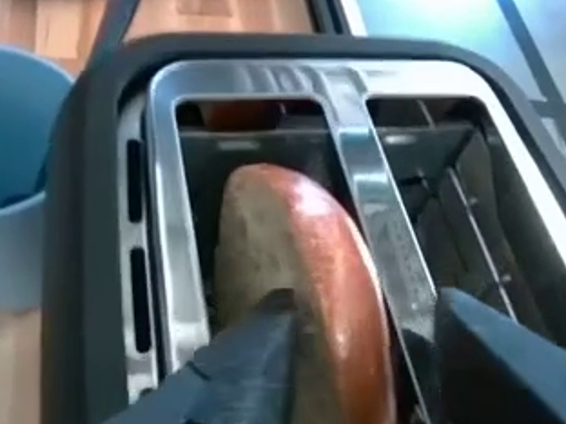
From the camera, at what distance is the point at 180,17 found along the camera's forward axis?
16.27 inches

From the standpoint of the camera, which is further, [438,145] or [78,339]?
[438,145]

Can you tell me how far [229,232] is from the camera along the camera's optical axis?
0.434 ft

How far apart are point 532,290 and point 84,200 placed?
0.11 metres

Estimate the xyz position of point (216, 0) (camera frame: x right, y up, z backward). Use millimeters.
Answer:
(-47, 152, -431)

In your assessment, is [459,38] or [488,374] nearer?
[488,374]

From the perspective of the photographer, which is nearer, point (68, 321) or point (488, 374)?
point (488, 374)

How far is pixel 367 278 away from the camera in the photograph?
0.11 metres

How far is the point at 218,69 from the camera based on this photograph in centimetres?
14.3

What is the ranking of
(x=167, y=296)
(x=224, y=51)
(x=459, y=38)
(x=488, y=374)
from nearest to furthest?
(x=488, y=374), (x=167, y=296), (x=224, y=51), (x=459, y=38)

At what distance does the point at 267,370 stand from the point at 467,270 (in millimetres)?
98

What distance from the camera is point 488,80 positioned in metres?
0.16

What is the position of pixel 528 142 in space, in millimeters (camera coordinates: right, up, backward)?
(67, 19, -158)

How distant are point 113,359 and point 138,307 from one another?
0.42 inches

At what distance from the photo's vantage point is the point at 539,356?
0.253 feet

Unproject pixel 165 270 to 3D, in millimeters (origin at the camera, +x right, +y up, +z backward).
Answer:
(-21, -11, -111)

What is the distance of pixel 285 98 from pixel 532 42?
84.02 inches

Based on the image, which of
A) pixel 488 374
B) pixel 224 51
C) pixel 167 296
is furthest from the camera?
pixel 224 51

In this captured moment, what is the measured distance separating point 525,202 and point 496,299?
1.05 inches

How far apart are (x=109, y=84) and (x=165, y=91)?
15 mm

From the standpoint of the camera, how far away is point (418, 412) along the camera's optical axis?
109 mm

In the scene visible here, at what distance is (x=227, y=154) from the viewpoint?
14.3 cm

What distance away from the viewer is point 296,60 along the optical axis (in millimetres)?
151
